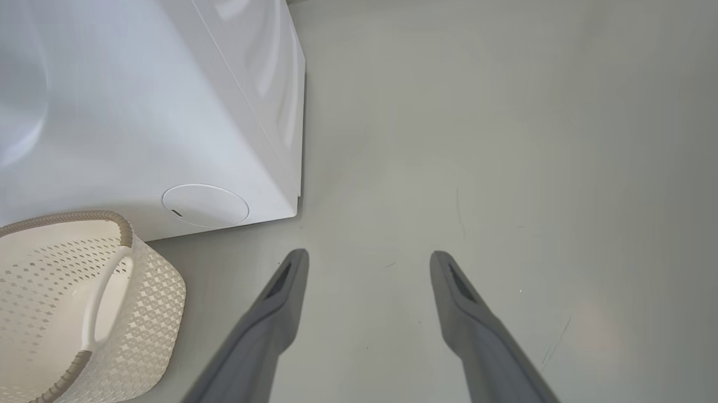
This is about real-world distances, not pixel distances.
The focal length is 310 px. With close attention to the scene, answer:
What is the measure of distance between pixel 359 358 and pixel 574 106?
478mm

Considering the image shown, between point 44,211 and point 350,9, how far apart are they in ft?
2.45

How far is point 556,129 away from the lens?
44.6cm

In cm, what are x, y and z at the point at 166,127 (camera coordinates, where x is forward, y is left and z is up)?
(28.2, 17.9, 6.8)

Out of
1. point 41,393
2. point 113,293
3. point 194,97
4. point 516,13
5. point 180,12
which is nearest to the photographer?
point 180,12

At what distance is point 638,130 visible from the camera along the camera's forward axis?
1.374ft

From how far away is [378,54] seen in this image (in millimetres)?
647

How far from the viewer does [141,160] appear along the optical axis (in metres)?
0.31

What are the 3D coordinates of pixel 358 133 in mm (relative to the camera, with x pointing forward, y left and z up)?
(520, 0, 114)

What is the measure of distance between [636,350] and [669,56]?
0.51 m

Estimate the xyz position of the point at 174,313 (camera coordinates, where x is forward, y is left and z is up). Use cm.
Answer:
(37.2, 22.8, -14.0)

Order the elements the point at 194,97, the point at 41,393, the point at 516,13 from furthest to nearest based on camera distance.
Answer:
the point at 516,13, the point at 41,393, the point at 194,97

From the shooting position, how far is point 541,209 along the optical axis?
38.1 centimetres

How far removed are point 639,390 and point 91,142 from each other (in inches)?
22.22

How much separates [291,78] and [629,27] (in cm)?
62.6

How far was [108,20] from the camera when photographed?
0.673 feet

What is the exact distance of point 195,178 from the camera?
34.3cm

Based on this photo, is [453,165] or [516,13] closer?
[453,165]

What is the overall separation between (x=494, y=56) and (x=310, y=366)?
0.60 meters

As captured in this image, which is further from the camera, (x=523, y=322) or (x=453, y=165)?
(x=453, y=165)

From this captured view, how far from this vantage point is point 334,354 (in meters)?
0.33

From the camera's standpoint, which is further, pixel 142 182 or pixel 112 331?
pixel 142 182

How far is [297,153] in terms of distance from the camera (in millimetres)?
467
